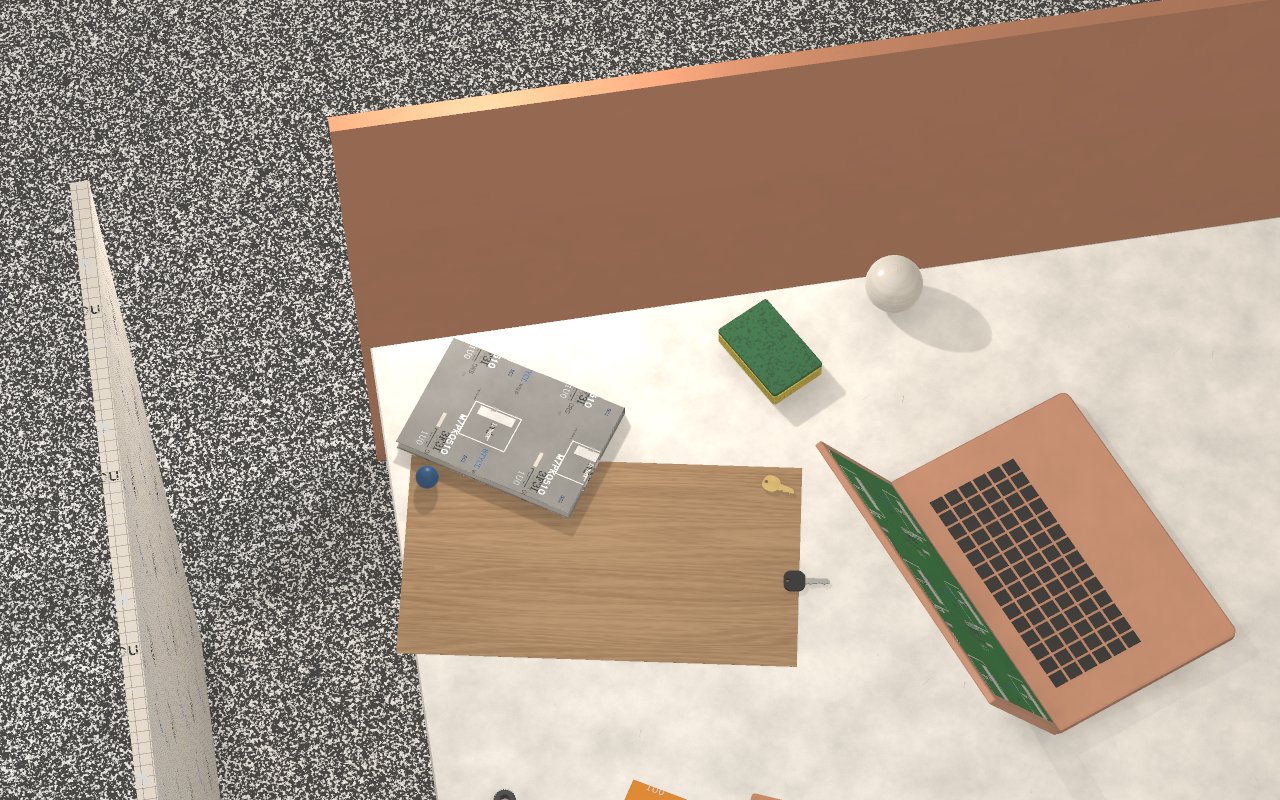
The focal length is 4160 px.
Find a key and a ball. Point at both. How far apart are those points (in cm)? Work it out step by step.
Key: pixel (800, 581), depth ~ 463.9 cm
Ball: pixel (894, 284), depth ~ 475.0 cm
Offset in the image plane ~ 35.2 cm
Depth offset = 475.0 - 463.9 = 11.1 cm
Straight-line distance = sqrt(offset in the image plane**2 + depth offset**2) = sqrt(35.2**2 + 11.1**2) = 36.9 cm
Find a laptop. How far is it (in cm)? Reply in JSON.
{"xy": [1041, 566], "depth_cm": 463.5}
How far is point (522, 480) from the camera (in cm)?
468.8
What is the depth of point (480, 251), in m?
5.10
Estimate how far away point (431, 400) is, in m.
4.74
